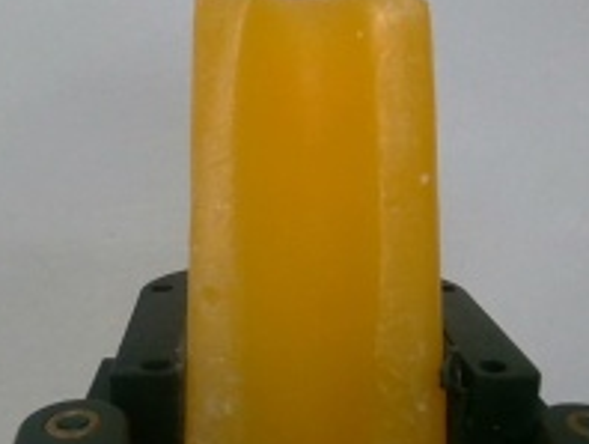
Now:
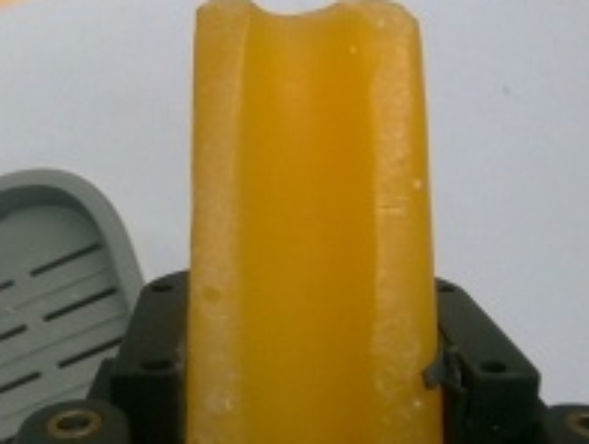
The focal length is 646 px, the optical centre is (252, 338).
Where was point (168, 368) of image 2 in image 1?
on the gripper
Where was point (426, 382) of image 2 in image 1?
moved
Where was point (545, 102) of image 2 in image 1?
out of view
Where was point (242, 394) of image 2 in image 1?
moved
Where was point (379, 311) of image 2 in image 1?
moved
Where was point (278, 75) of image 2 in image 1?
moved
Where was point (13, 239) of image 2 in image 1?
out of view
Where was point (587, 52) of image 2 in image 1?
out of view
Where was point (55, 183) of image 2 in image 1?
out of view
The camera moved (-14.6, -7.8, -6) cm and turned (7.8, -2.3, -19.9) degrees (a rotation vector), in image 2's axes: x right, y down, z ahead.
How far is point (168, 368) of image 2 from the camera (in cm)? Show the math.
Same point in image 1: it moves with the camera, so can't triangulate
Depth ~ 8.5 cm
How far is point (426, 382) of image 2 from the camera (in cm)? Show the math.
Same point in image 1: it moved, so can't triangulate
Depth ~ 8.3 cm
